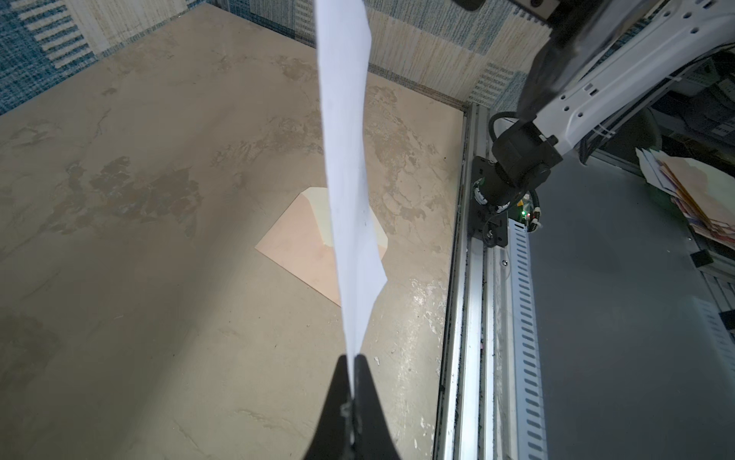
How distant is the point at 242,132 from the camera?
1.507 feet

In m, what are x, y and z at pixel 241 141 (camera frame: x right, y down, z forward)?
(-0.193, -0.131, 0.448)

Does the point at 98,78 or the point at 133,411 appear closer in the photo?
the point at 133,411

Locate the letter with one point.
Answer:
(345, 159)

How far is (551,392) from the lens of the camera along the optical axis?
34.3 centimetres

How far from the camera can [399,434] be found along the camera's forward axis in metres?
0.06

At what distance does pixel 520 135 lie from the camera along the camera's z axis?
1.266 ft

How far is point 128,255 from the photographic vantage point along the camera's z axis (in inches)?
12.55

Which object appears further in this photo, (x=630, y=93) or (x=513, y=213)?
(x=513, y=213)

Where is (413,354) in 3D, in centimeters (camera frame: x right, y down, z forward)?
(7.8, 15.9, 33.1)

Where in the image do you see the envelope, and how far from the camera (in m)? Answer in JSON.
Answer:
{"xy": [294, 246], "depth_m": 0.370}

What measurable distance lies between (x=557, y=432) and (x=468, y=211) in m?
0.31

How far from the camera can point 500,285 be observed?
410 mm

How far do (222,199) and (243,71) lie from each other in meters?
0.32

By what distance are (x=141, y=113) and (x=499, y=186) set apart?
2.025 feet

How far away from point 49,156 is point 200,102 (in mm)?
221

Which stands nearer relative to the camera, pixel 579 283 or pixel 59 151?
pixel 59 151

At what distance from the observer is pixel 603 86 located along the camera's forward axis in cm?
32.2

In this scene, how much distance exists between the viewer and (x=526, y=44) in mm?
562
